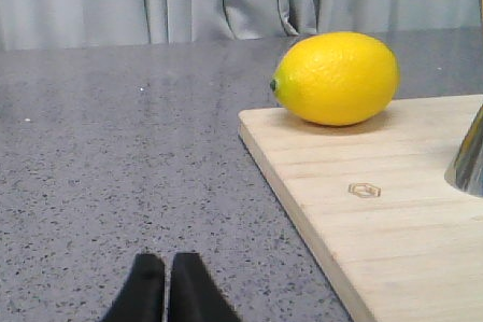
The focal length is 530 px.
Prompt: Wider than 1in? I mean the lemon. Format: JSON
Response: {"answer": true}

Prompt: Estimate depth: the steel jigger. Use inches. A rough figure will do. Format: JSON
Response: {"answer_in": 11}

